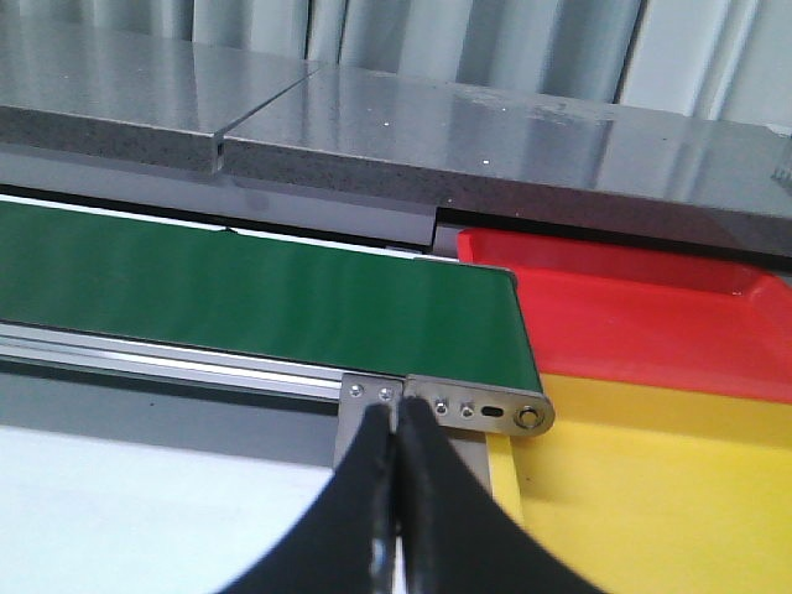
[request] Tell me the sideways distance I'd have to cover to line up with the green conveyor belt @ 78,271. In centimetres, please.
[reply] left 19.8 cm
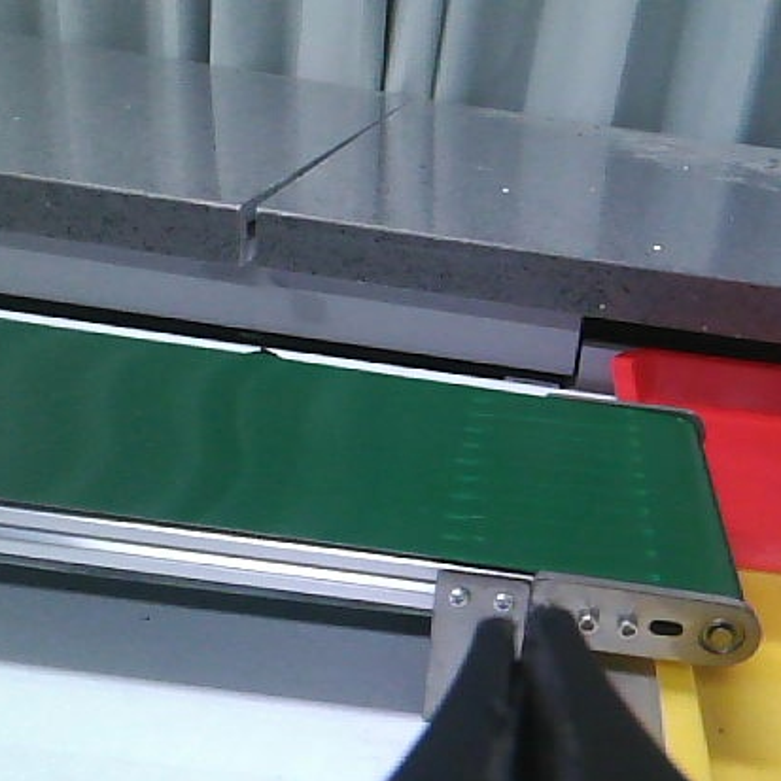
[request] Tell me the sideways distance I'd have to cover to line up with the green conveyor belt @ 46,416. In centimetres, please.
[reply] left 19.5 cm
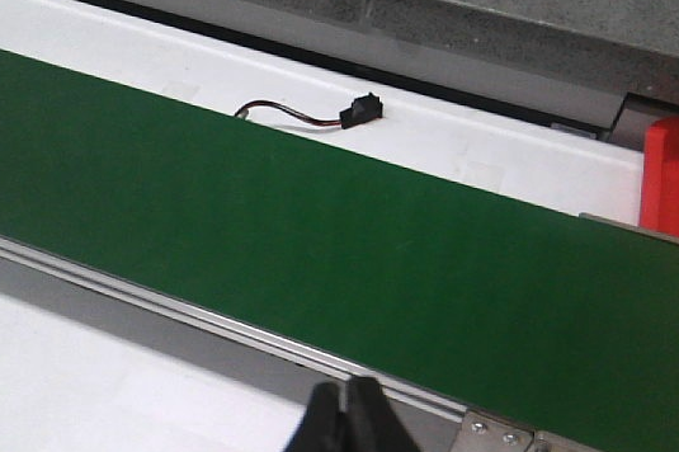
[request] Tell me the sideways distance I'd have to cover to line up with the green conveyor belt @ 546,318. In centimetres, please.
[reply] right 10.8 cm
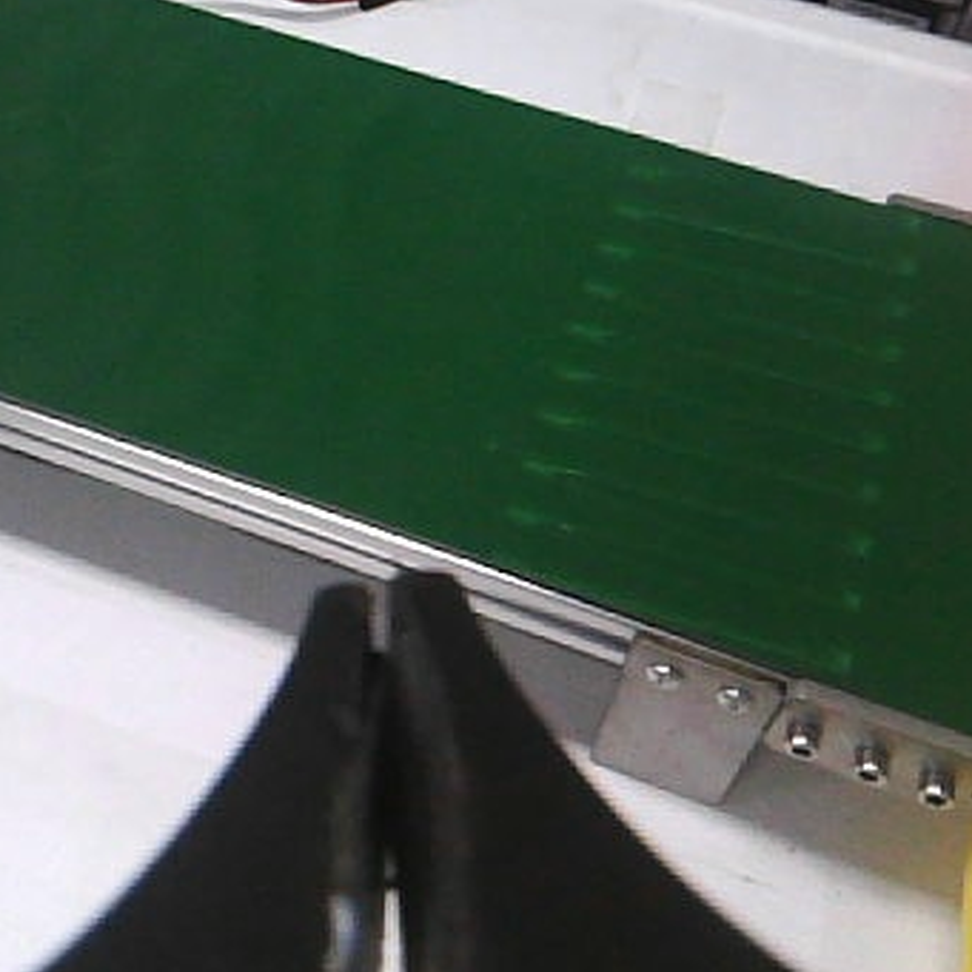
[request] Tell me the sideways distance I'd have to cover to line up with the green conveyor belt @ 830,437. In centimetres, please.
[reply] right 10.6 cm
